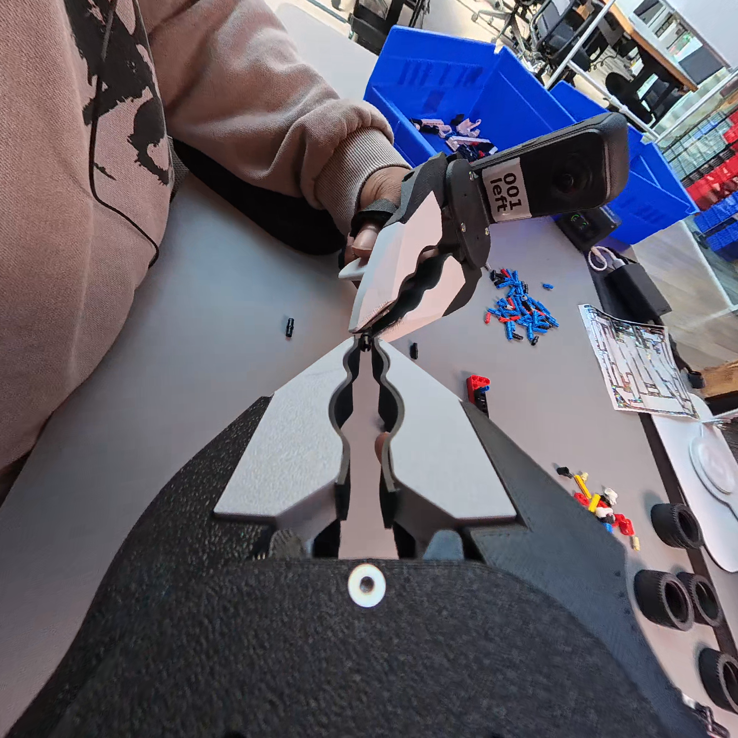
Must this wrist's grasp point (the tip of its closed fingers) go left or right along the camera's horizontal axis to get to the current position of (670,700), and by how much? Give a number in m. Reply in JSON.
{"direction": "right", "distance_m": 0.041}

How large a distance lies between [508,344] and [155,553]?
0.373m

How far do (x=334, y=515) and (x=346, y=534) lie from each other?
0.526ft

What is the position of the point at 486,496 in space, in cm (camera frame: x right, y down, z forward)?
(2.6, 2.8, 6.8)

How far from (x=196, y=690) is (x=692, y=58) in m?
4.555

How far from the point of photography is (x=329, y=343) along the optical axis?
10.62 inches

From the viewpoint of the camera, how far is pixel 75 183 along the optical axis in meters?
0.147

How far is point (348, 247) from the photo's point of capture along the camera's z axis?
0.807 ft

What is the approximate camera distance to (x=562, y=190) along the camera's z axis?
0.188m

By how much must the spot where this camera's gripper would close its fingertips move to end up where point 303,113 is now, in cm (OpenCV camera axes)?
(-5.1, -18.4, 8.8)

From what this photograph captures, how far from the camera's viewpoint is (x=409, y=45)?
37.1 cm

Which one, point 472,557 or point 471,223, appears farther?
point 471,223

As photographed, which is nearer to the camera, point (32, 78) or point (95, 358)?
point (32, 78)

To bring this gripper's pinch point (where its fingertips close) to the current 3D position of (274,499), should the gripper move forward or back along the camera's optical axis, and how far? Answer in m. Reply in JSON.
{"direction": "back", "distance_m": 0.086}

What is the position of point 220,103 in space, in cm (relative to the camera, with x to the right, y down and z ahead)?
(-12.0, -21.4, 24.9)

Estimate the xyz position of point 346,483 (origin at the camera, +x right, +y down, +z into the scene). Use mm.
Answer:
(-5, 27, 73)

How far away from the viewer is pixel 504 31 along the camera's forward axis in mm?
3227

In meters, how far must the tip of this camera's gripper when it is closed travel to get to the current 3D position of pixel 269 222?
0.202

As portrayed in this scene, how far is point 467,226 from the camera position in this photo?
0.209m

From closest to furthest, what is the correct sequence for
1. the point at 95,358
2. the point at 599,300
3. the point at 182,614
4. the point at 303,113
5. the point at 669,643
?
the point at 182,614 → the point at 95,358 → the point at 303,113 → the point at 669,643 → the point at 599,300

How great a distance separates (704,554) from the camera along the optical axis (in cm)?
35.0

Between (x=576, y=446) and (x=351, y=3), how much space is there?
325.9cm

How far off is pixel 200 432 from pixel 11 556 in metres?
0.096

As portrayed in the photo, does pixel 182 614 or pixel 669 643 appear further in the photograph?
pixel 669 643

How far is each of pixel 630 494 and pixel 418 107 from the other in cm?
58.3

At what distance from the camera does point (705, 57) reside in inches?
99.90

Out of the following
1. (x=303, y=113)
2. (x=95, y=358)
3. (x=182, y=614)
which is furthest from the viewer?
(x=303, y=113)
